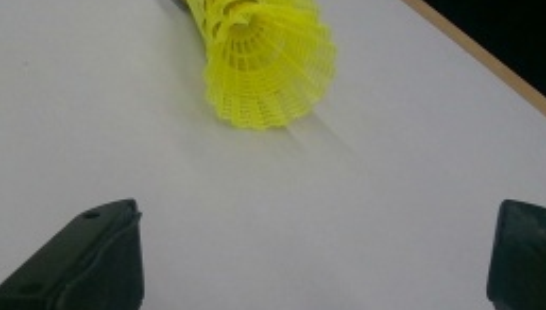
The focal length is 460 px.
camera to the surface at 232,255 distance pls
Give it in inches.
~7 inches

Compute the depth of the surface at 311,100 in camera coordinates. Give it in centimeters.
~24 centimeters

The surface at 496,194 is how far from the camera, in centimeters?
~27 centimeters

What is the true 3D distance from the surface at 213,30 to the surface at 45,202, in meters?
~0.11 meters

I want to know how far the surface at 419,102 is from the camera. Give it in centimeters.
~32 centimeters

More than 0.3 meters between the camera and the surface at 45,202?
no

